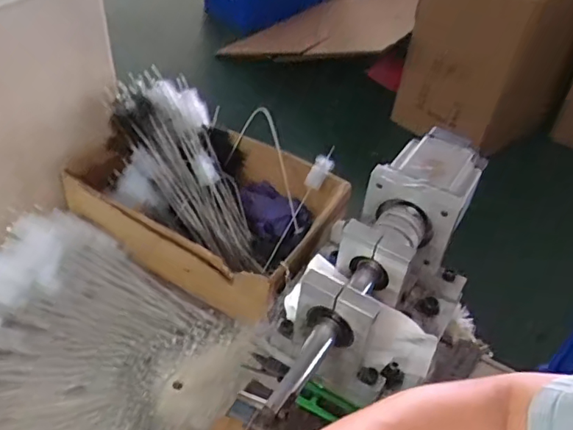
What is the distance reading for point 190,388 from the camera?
20.69 inches

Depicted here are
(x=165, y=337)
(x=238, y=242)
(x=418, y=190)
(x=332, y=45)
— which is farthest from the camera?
(x=332, y=45)

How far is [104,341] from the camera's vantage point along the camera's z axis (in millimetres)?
523

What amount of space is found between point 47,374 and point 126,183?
0.24m

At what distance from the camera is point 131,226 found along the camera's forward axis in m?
0.57

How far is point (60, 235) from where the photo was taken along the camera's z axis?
565 millimetres

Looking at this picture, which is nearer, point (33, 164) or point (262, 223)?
point (33, 164)

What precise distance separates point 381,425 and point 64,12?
49.8 centimetres

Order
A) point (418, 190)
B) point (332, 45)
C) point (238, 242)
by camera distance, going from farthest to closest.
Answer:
point (332, 45) > point (238, 242) > point (418, 190)

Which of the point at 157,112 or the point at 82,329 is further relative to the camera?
the point at 157,112

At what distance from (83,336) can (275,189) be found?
285 mm

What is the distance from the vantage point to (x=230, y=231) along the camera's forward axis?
616 millimetres

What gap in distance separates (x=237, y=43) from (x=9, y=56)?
2.06 m

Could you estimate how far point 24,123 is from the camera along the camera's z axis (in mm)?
569

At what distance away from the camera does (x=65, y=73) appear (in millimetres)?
582

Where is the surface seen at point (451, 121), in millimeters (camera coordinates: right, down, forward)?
(632, -358, 2065)

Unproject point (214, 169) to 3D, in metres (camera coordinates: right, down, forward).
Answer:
(-0.084, -0.053, 0.628)

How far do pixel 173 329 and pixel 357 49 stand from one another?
5.776ft

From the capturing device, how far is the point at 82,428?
46.7cm

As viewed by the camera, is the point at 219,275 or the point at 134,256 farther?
the point at 134,256

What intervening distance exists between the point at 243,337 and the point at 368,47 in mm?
1671

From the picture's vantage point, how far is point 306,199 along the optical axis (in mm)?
662

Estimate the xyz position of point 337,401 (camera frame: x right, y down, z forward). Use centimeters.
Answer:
(4.5, 16.2, 46.8)
